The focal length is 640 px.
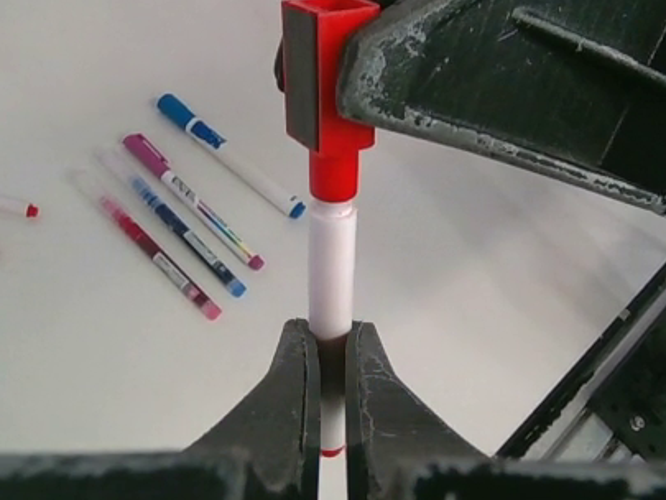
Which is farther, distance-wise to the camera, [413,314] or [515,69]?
[413,314]

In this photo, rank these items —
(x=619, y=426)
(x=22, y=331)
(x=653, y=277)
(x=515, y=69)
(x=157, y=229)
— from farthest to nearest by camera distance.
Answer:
(x=653, y=277), (x=619, y=426), (x=157, y=229), (x=22, y=331), (x=515, y=69)

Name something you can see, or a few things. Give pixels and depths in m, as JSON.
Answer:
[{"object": "white pen", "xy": [333, 275], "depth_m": 0.121}, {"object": "red cap", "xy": [323, 66], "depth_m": 0.098}]

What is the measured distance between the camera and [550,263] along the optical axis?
1.846 ft

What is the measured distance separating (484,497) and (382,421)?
0.055m

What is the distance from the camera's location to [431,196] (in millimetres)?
559

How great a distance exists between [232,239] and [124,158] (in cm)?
10.3

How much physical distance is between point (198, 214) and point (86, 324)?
4.44 inches

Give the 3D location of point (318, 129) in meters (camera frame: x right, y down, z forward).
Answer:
(-0.002, -0.019, 0.102)

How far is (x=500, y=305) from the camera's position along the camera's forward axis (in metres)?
0.519

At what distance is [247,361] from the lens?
422mm

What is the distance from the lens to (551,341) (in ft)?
1.697

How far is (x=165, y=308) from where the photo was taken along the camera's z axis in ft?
1.385

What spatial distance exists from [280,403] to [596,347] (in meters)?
0.496

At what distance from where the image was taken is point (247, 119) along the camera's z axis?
21.08 inches

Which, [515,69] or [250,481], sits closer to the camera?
[250,481]

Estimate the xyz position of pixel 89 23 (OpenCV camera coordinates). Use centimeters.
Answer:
(-20.3, -18.9, 53.6)

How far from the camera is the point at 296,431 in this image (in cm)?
8.5
